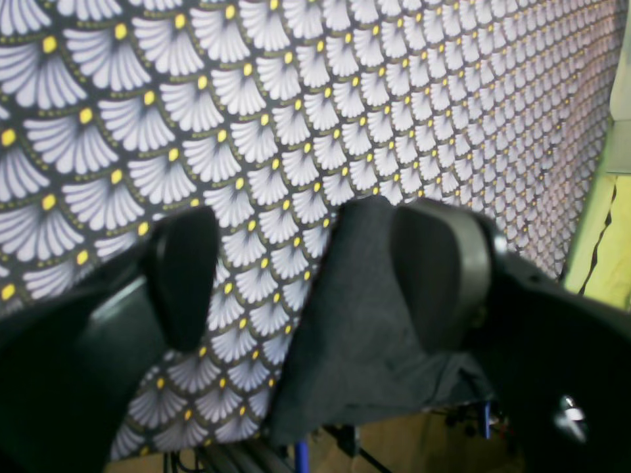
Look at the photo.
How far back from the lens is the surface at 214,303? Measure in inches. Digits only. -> 8.4
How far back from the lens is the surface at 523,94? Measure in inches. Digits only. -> 16.5
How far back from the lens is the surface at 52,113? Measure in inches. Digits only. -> 5.9
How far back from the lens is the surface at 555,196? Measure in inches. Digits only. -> 21.7
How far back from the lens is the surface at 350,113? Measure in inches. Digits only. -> 10.0
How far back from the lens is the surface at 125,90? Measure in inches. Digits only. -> 6.5
